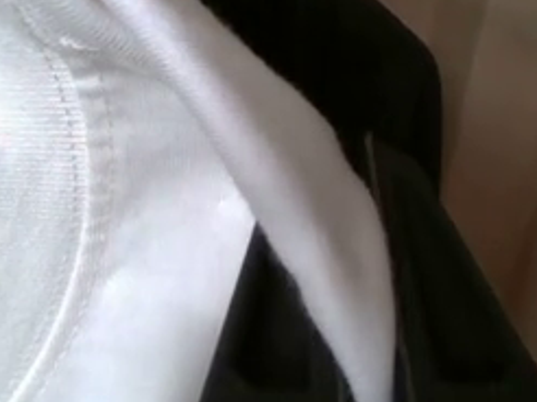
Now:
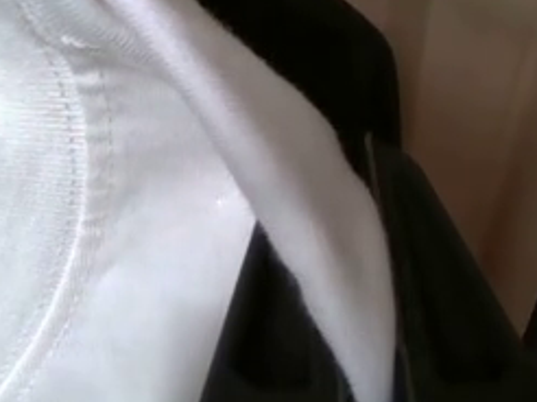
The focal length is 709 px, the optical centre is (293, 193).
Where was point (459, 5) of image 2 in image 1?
[506, 28]
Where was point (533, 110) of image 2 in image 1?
out of view
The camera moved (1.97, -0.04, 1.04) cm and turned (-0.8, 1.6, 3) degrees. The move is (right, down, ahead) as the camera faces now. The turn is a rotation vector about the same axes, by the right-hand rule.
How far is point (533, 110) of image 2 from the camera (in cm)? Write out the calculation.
In image 1: out of view, so can't triangulate
Estimated depth ≈ 71.2 cm
